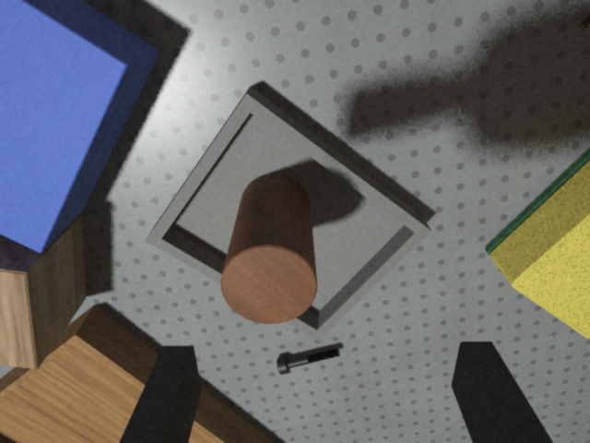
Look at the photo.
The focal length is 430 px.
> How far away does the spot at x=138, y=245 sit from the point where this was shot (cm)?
25.0 centimeters or so.
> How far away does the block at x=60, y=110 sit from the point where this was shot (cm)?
16.8 centimeters or so.
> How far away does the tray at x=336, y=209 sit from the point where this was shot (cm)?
23.7 centimeters or so.
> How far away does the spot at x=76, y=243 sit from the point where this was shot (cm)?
23.6 centimeters or so.
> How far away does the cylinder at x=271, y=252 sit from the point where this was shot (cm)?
16.2 centimeters or so.
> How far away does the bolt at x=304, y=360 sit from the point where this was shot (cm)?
28.2 centimeters or so.
